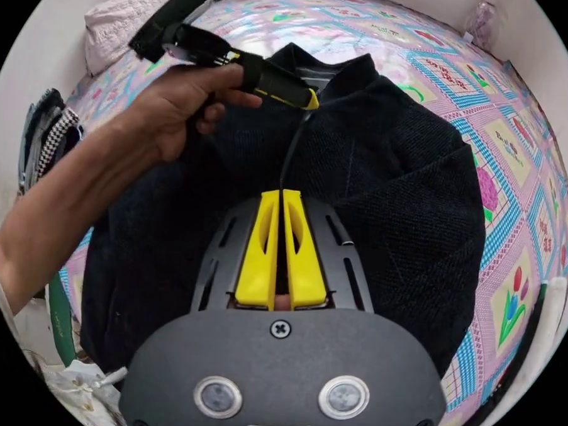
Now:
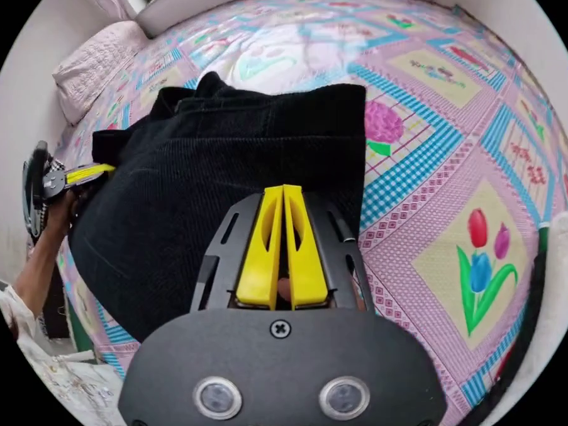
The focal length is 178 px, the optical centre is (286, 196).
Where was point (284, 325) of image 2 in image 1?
on the gripper
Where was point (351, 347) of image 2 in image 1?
on the gripper
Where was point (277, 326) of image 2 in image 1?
on the gripper
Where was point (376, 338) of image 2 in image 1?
on the gripper
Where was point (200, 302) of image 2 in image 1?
on the gripper
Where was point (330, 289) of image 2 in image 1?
on the gripper
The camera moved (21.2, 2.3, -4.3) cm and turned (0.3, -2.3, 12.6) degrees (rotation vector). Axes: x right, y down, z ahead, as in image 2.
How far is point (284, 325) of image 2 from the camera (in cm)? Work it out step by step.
Same point in image 1: it moves with the camera, so can't triangulate
Depth: about 5.2 cm
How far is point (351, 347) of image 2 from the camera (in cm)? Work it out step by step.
Same point in image 1: it moves with the camera, so can't triangulate
Depth: about 4.3 cm
